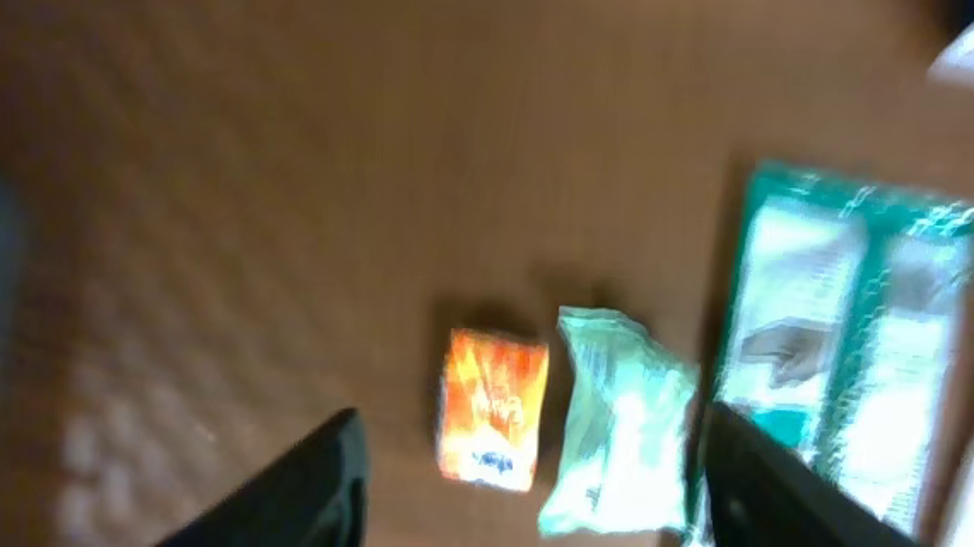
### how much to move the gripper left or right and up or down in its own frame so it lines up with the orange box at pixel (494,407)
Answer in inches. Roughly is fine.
It's 1 in to the left and 5 in down.

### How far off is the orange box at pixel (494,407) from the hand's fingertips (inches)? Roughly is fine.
8 in, roughly.

